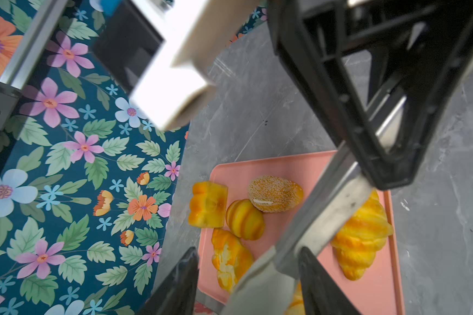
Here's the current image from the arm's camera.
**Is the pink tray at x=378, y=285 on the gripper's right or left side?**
Right

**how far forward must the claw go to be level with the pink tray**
About 74 mm

